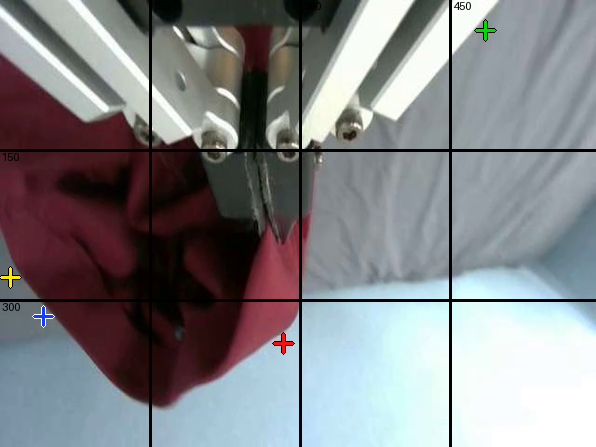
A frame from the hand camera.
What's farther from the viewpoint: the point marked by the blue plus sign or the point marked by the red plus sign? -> The point marked by the red plus sign
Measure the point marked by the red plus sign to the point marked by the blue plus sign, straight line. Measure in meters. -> 0.352 meters
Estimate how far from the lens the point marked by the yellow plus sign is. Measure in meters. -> 0.330 meters
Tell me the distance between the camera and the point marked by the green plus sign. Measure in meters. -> 0.369 meters
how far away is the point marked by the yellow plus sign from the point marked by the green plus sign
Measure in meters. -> 0.593 meters
